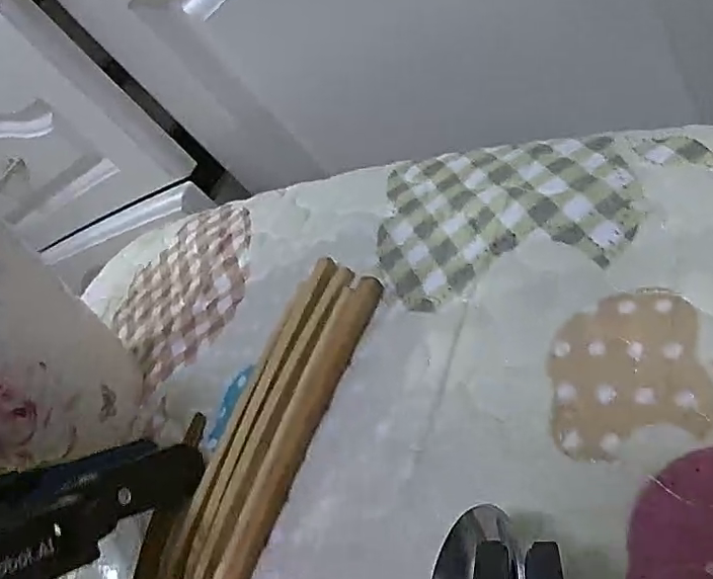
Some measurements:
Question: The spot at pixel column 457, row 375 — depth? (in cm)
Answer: Roughly 17.8 cm.

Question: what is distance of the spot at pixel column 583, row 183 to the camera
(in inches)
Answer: It's about 7.5 in away.

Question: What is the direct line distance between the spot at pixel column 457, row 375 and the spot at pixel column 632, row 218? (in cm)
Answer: I'd say 7.0 cm.

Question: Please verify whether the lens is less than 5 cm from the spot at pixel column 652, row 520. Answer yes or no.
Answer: no

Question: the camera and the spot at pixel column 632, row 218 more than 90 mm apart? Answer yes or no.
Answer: yes

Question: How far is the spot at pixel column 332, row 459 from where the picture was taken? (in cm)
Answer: It's roughly 18.8 cm from the lens.

